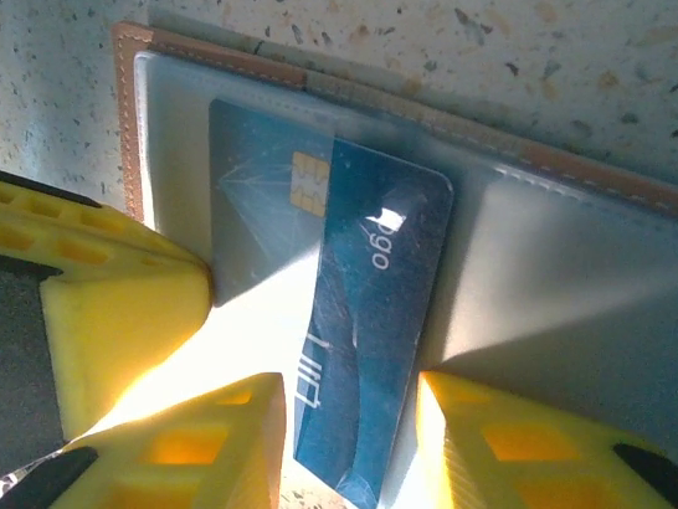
Expressed in the hand's own frame, the displacement to the blue credit card located at 389,205 is 1cm right, 4cm up and 1cm forward.
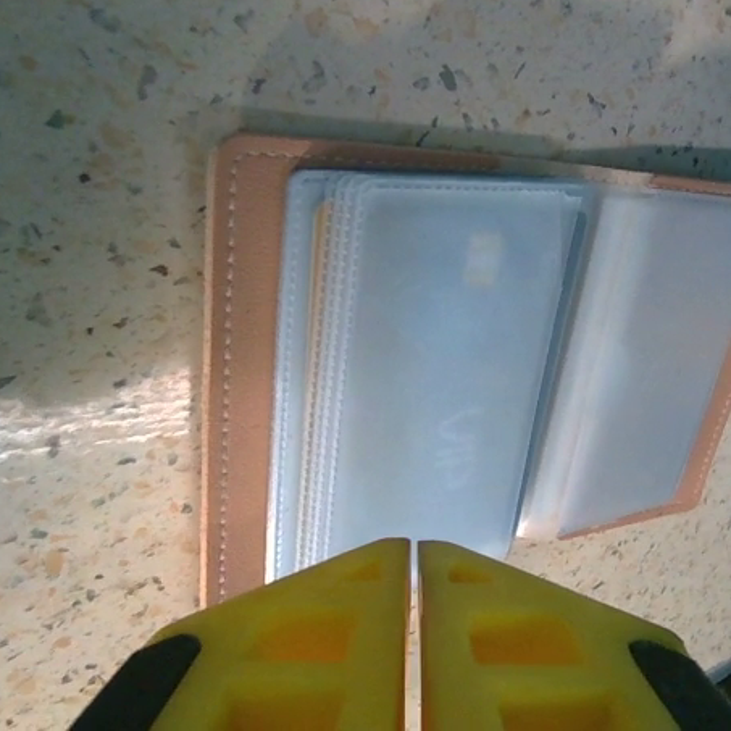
Expressed in the hand's own frame, the displacement to the brown leather wallet located at 252,165 is 3cm left, 5cm up and 3cm forward.
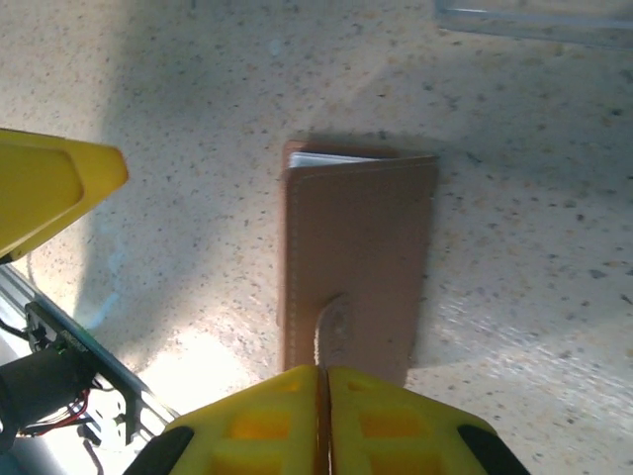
Expressed in the hand's own frame, the displacement to the brown leather cover located at 332,218 is 0cm right, 3cm up and 3cm forward.
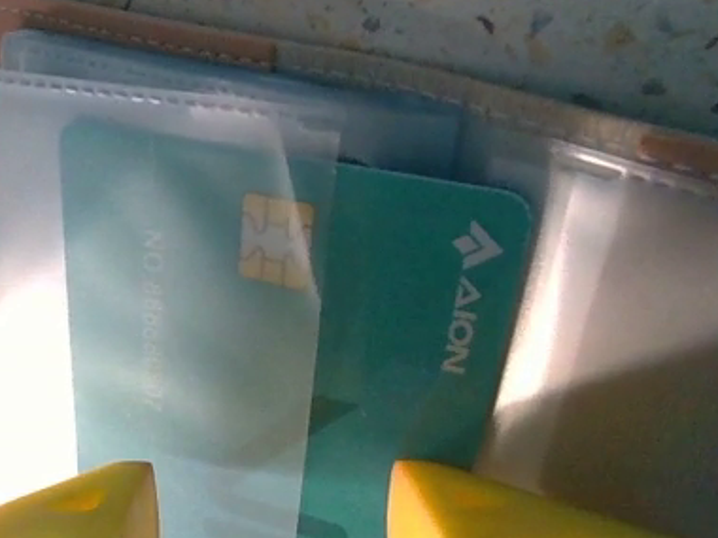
Expressed in the hand's own frame, the displacement to the teal credit card located at 282,319 is 0cm right, 2cm up and 1cm forward.
